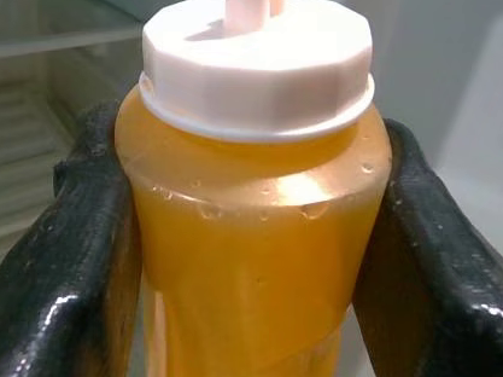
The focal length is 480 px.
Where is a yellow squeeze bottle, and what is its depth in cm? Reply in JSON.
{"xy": [253, 143], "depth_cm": 6.3}
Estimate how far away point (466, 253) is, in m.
0.060
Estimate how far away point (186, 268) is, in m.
0.070
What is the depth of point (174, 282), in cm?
7.4
